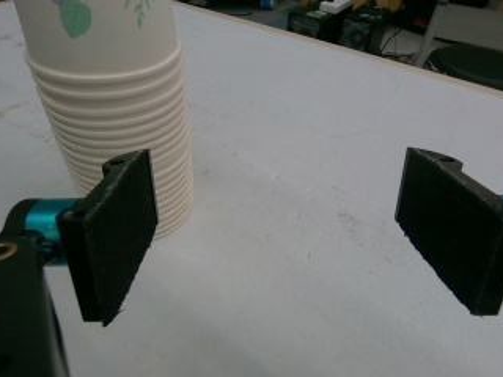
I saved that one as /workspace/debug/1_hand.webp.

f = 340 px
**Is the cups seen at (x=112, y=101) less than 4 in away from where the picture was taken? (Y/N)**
N.

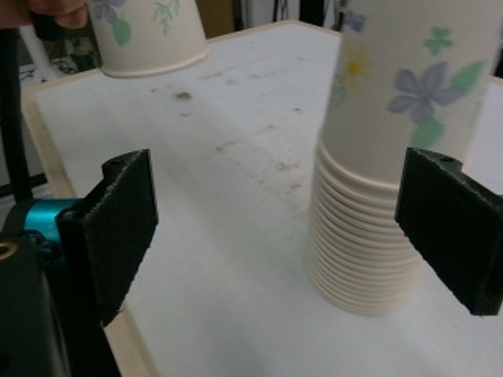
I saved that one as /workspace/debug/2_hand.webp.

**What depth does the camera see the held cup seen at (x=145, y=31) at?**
Around 7.2 in.

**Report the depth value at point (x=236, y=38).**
Around 25.4 in.

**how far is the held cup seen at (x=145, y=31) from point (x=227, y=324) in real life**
Around 6.9 in.

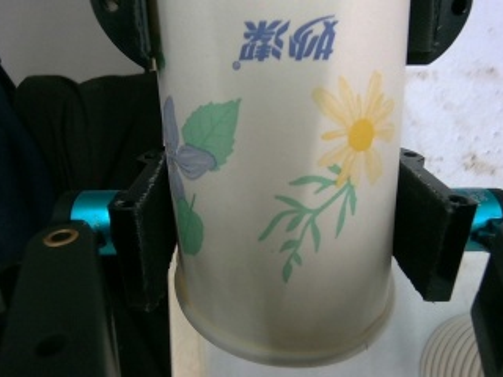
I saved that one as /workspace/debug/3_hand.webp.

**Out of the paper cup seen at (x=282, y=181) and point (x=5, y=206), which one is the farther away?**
Point (x=5, y=206).

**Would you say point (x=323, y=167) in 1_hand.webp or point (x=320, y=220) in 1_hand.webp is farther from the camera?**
Point (x=323, y=167) in 1_hand.webp.

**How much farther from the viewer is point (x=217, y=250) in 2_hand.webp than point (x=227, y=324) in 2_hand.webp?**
Around 1.7 in.

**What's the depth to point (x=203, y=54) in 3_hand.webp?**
Around 2.6 in.

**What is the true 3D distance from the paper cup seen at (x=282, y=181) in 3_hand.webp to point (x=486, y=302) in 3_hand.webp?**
Around 2.0 in.

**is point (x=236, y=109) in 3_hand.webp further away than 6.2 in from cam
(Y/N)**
N.

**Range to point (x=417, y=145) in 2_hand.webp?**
Around 5.2 in.

